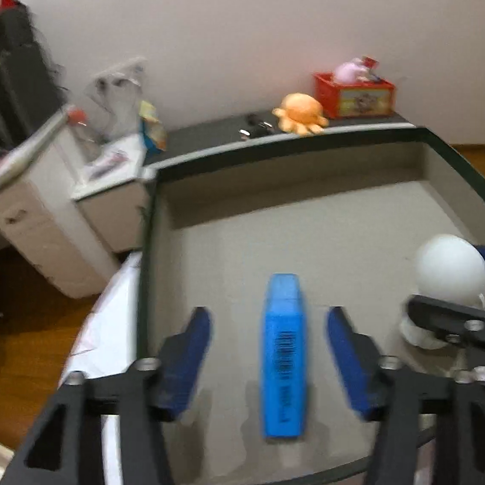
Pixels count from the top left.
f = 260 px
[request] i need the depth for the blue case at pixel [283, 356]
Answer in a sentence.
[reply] That's 5.5 in.
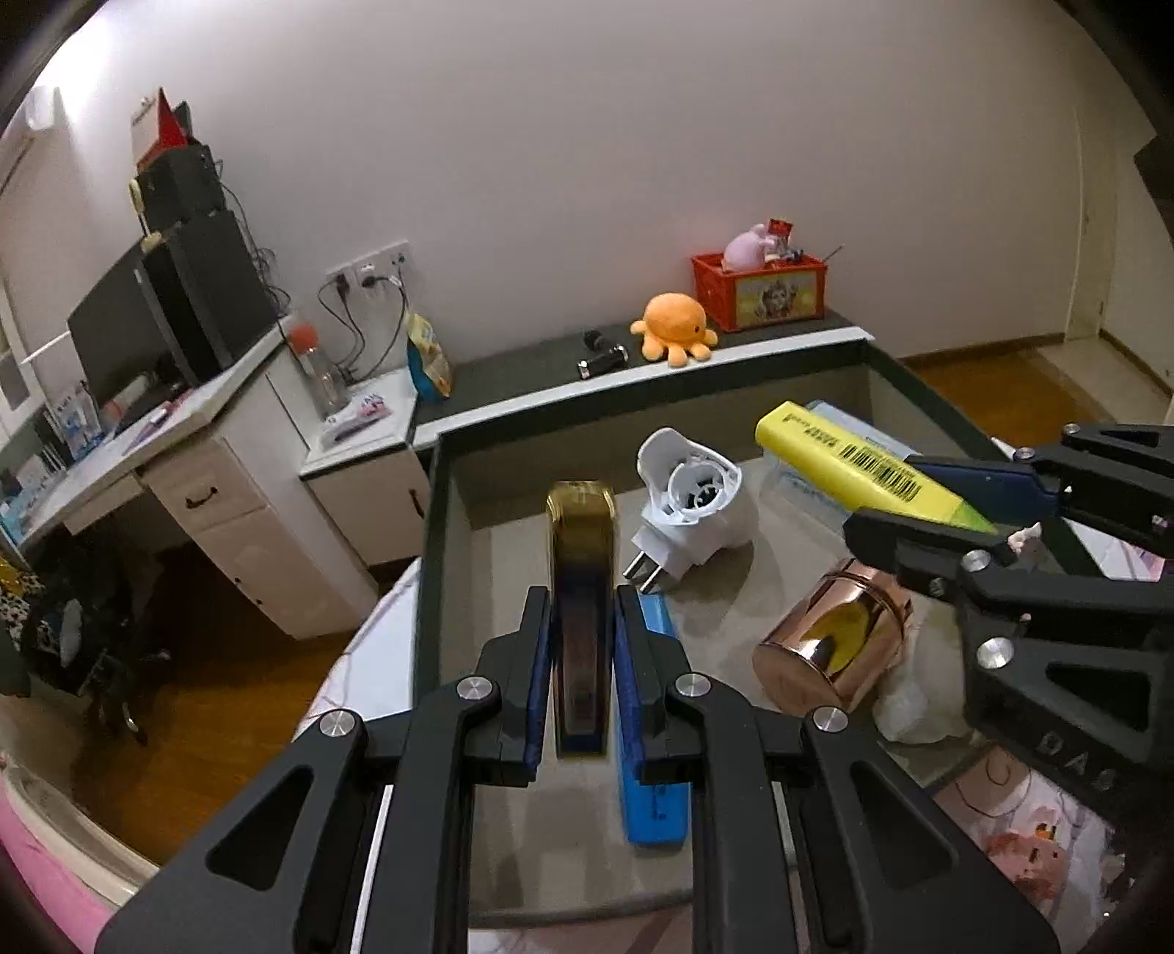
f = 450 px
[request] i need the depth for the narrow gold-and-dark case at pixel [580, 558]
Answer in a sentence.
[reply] That's 4.0 in.
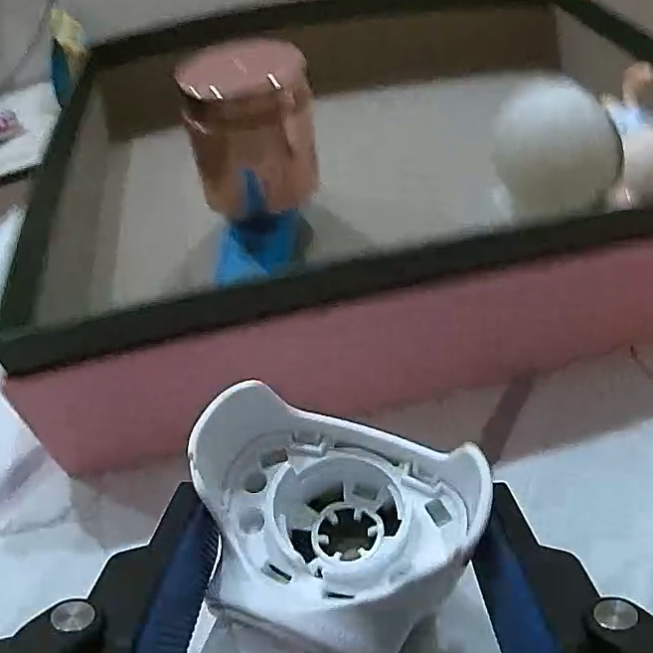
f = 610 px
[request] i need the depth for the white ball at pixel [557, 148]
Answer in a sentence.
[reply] That's 6.6 in.
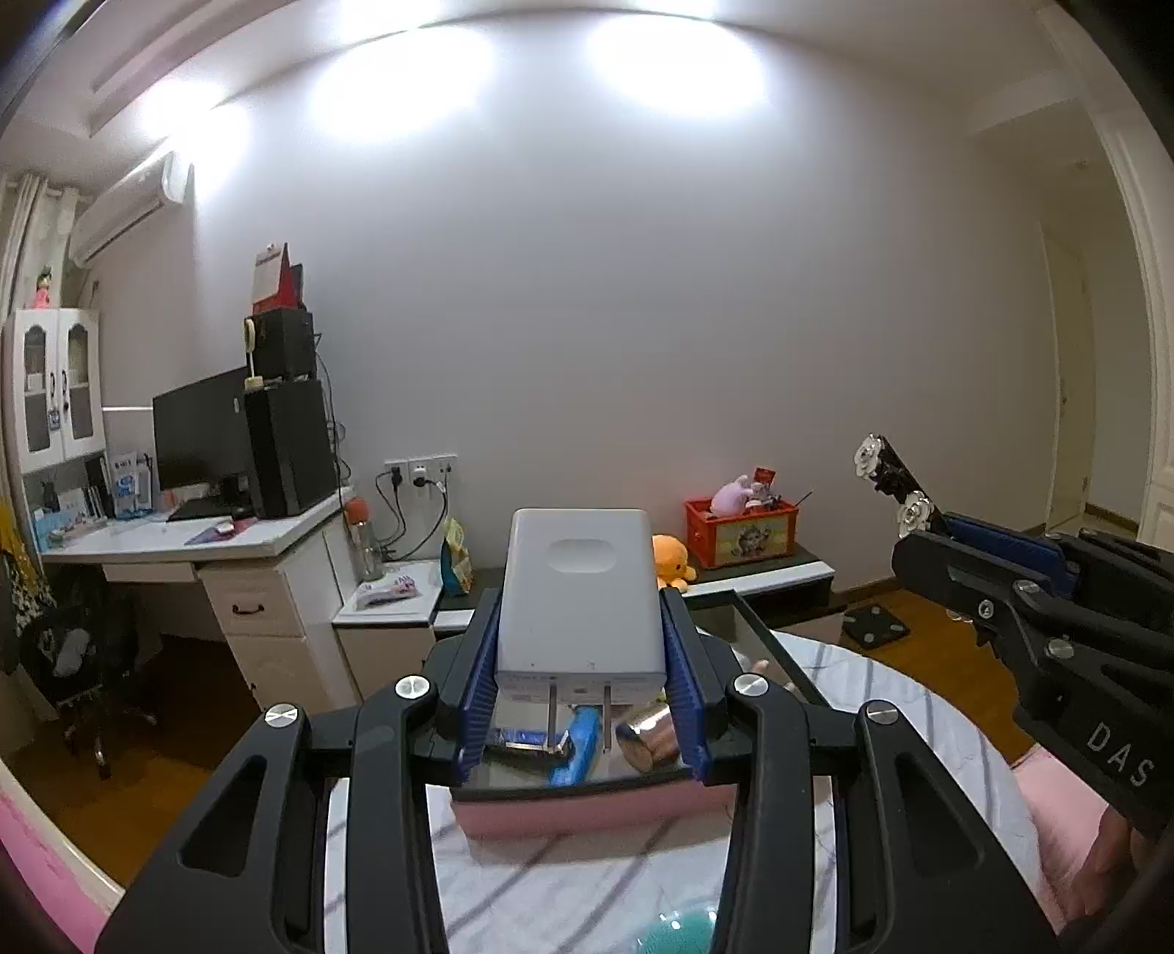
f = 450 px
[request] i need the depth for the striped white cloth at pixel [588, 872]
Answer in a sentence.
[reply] That's 8.4 in.
